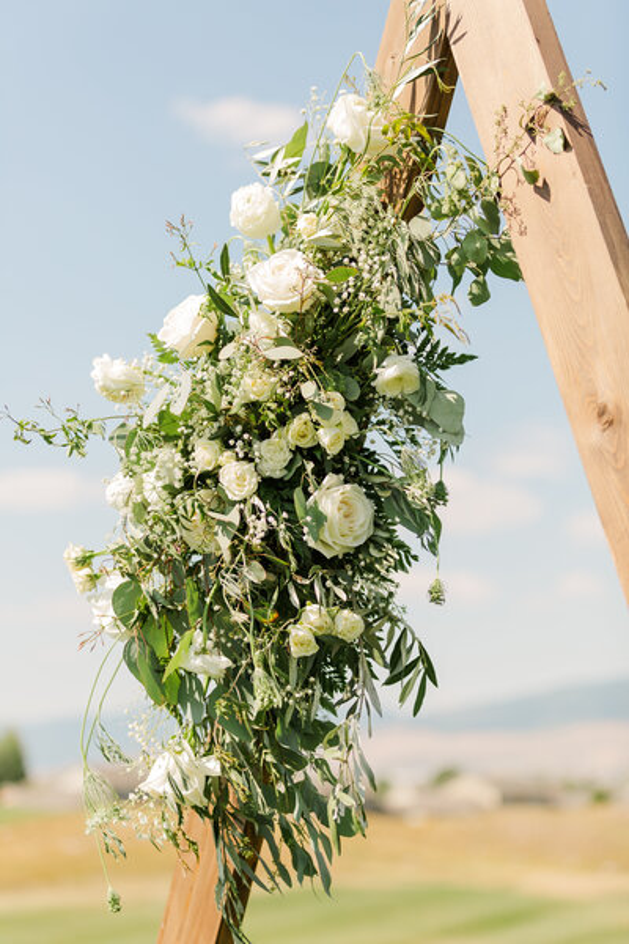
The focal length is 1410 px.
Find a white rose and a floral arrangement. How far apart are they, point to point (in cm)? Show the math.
White rose: at (181, 774), depth ≈ 142.7 cm
Floral arrangement: at (286, 485), depth ≈ 142.6 cm
Offset in the image plane ≈ 31.2 cm
Depth offset = 142.7 - 142.6 = 0.1 cm
Straight-line distance = √(offset in the image plane² + depth offset²) = √(31.2² + 0.1²) = 31.2 cm
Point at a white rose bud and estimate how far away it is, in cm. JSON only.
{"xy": [342, 516], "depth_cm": 135.8}
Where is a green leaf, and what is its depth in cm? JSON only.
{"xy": [145, 667], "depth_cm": 143.9}
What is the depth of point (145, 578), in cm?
144.2
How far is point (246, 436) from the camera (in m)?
1.402
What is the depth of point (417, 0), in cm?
143.6
